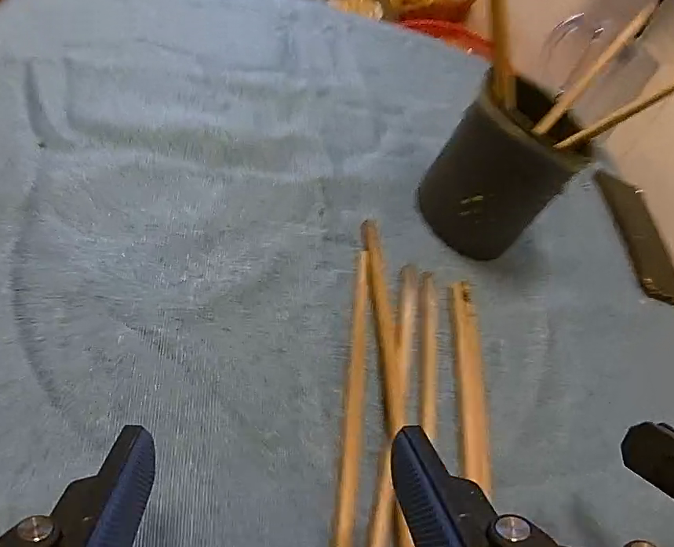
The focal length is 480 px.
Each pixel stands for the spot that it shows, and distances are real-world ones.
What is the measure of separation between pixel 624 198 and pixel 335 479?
0.450 m

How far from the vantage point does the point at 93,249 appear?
0.696 feet

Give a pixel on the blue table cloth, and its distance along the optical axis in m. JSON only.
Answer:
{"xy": [112, 284], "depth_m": 0.205}

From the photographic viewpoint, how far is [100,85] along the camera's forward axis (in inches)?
11.34

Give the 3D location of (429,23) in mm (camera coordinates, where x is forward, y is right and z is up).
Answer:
(904, 208, 525)

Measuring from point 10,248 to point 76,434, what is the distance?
10.2cm

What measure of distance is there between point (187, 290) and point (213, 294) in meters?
0.012

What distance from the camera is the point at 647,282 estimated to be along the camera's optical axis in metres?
0.380

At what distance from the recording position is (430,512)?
0.087m

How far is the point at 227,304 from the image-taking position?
22.1cm

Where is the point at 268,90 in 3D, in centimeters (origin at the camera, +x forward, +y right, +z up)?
(34.2, -4.8, 13.9)

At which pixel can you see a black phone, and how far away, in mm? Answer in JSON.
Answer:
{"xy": [643, 240], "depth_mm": 421}

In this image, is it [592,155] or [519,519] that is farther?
[592,155]

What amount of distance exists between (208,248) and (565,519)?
24.0 centimetres

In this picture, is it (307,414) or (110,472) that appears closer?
(110,472)

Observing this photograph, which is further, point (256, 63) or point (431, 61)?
point (431, 61)

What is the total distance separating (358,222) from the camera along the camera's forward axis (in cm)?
28.5

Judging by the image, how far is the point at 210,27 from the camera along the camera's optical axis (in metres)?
0.381

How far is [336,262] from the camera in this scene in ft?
0.854
